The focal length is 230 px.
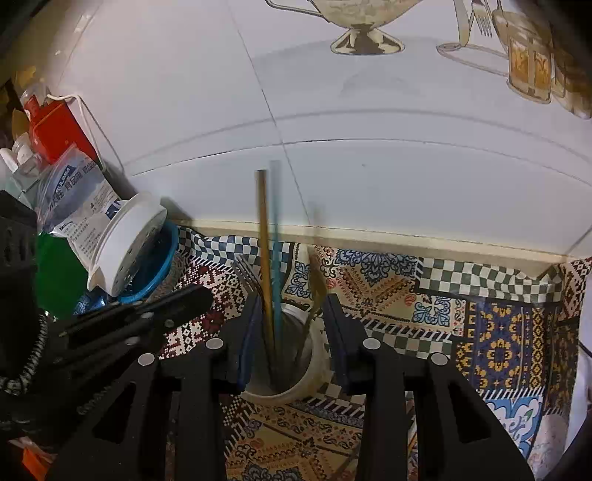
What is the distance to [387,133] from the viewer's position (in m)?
0.166

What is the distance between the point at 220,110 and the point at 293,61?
0.095m

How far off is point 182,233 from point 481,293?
0.489 m

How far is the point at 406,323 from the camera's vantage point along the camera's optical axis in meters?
0.229

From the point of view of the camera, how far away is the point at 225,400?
8.92 inches

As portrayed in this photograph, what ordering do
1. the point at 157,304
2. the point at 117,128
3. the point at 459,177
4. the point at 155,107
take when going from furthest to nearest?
1. the point at 117,128
2. the point at 155,107
3. the point at 459,177
4. the point at 157,304

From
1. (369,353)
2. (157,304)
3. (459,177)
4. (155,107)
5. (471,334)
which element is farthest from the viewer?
(155,107)

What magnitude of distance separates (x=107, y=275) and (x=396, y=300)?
1.270ft

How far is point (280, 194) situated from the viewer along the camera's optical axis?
0.913 feet

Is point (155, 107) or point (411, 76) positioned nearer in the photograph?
point (411, 76)

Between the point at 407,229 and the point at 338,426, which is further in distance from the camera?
the point at 407,229

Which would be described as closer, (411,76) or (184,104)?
(411,76)

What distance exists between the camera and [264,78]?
0.522ft

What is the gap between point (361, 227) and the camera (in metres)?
0.274

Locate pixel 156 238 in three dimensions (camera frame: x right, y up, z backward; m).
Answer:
(-0.257, 0.011, -0.388)

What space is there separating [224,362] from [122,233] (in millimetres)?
279

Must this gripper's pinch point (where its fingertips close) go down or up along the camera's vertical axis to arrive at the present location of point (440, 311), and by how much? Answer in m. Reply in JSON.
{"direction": "down", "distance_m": 0.044}

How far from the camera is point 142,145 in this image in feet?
0.899

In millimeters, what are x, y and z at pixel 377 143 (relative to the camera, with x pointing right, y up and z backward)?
(78, 90, -178)

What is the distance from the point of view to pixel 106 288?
25.9 cm

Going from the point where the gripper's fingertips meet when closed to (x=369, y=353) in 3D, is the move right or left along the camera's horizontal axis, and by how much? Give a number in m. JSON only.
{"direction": "right", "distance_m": 0.027}

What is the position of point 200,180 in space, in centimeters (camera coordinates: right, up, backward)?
(-12.9, 9.2, -30.4)

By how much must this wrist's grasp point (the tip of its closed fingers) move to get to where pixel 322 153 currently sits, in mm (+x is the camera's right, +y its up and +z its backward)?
(31, 125, -80)

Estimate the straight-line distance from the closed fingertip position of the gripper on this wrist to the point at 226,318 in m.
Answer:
0.207

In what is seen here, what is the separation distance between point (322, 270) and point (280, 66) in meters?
0.243

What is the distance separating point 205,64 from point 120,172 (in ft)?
1.094

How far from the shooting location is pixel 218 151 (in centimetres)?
24.9
